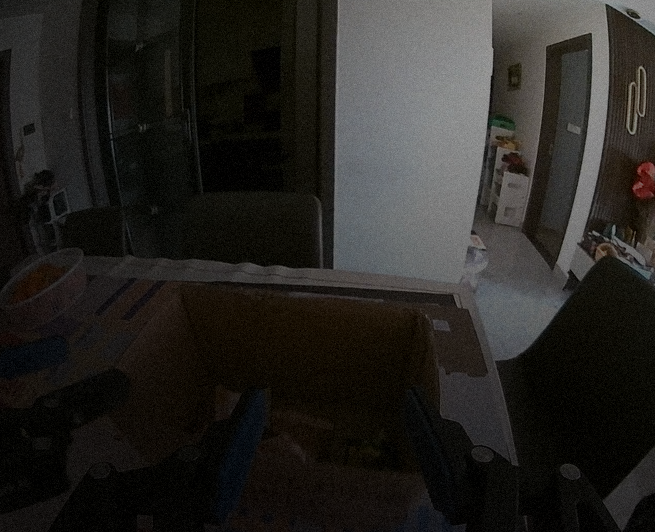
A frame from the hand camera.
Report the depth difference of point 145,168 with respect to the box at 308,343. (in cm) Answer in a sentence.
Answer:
Point 145,168 sits 129.6 centimeters further back.
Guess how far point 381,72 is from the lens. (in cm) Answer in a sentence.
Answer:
That's 104.8 centimeters.
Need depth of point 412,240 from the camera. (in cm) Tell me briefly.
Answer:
Roughly 135.3 centimeters.
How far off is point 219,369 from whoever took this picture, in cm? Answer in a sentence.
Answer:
Its depth is about 33.2 centimeters.
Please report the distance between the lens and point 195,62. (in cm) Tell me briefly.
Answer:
Around 126.1 centimeters.
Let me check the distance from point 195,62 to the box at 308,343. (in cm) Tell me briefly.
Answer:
Roughly 161.0 centimeters in a straight line.
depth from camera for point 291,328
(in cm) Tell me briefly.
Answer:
Looks like 28.1 centimeters.
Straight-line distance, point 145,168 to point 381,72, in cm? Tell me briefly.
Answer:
roughly 136.8 centimeters
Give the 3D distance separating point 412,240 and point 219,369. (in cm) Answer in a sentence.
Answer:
I get 115.7 centimeters.
